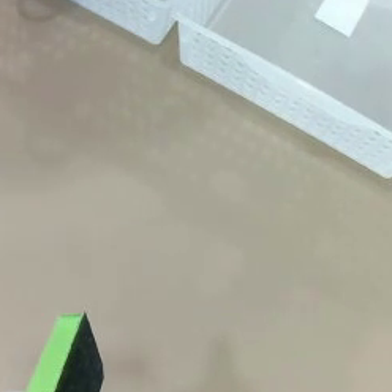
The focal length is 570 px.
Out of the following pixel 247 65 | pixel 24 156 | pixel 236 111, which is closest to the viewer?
pixel 247 65

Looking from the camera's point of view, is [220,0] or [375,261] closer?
[375,261]

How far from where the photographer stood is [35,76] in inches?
17.01

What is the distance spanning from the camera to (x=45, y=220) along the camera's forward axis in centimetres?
40.3

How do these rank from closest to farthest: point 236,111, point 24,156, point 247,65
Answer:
point 247,65 < point 24,156 < point 236,111

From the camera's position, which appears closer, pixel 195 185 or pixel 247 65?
pixel 247 65

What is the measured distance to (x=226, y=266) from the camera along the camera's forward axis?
1.340 feet

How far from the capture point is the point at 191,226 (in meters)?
0.41

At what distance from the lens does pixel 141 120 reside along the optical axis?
431 millimetres

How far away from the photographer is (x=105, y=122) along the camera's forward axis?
428 millimetres

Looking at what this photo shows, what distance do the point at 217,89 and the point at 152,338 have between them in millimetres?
197

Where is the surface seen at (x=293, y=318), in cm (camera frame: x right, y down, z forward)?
(7.0, 8.8, 40.3)

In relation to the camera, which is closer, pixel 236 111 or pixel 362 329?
pixel 362 329

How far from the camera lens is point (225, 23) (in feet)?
1.51

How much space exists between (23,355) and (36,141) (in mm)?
157

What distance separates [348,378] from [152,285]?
15.8cm

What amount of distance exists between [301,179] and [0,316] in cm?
24.3

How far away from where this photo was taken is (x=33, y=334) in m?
0.38

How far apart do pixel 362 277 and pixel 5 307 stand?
26.1cm

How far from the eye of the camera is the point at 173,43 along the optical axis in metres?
0.45

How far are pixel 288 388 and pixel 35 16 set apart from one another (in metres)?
0.35

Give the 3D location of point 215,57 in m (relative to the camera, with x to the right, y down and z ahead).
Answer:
(0.014, -0.099, 0.404)

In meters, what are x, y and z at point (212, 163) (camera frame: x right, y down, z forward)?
(0.012, -0.024, 0.428)
